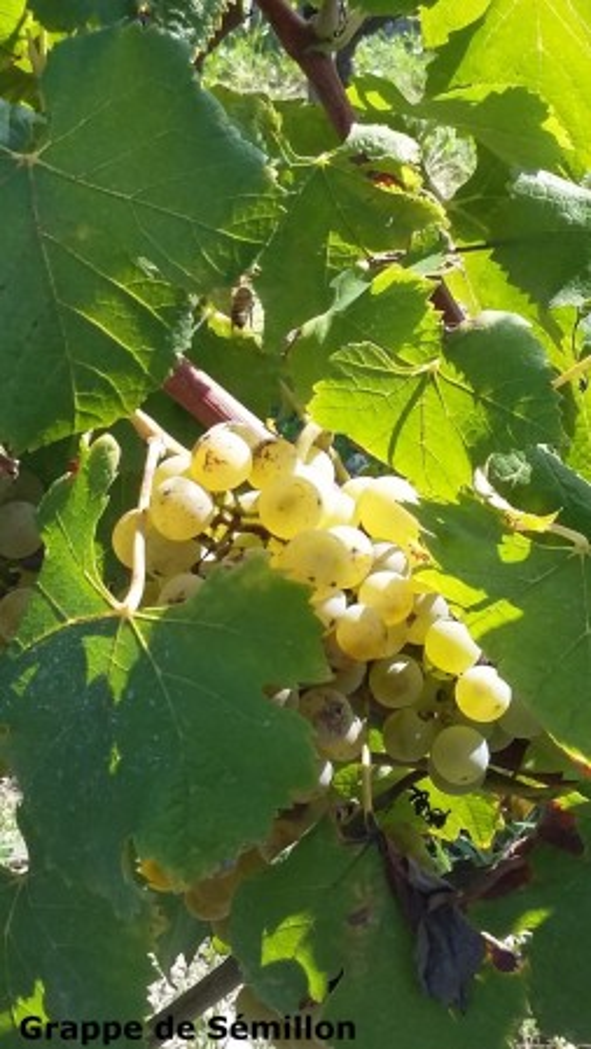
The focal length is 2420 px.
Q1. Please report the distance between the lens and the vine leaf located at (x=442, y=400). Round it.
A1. ~0.62 m

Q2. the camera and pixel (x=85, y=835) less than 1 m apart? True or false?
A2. true

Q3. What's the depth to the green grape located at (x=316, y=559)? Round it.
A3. ~0.58 m

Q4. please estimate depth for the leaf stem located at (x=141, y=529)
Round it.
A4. ~0.59 m

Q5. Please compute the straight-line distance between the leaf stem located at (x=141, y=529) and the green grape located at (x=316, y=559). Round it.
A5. ~0.04 m

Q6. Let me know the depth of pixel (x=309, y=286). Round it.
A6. ~0.63 m

